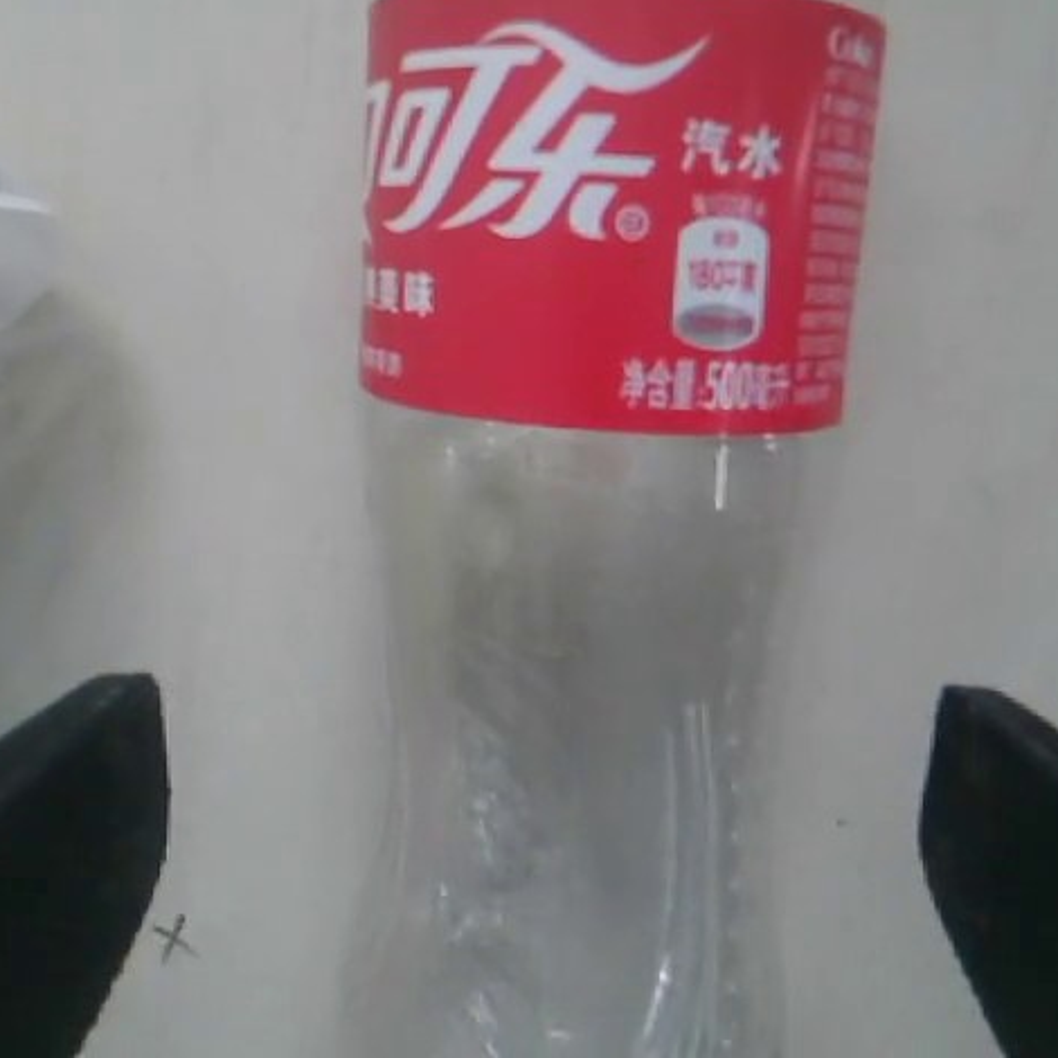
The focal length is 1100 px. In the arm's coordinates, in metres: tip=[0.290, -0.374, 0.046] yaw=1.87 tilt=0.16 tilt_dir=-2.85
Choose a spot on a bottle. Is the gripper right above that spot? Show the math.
Bottle: pixel (586, 541)
Where the gripper would land: (557, 585)
Error right in the image ≈ 0.005 m
Error up in the image ≈ 0.007 m
Image right, in the arm's axes = (cos(yaw), sin(yaw)) = (cos(1.87), sin(1.87)) = (-0.295, 0.956)
Image up, in the arm's axes = (-sin(yaw), cos(yaw)) = (-0.956, -0.295)
Move = error right × image right + error up × image up = 0.005 × (-0.295, 0.956) + 0.007 × (-0.956, -0.295) = (-0.008, 0.003) m
Goal = tip + move = (0.290, -0.374) + (-0.008, 0.003) = (0.282, -0.371) m
Length of the move = √((-0.008)² + 0.003²) = 0.009 m
Lined up (within 0.02 m)? 0.009 < 0.02, so yes
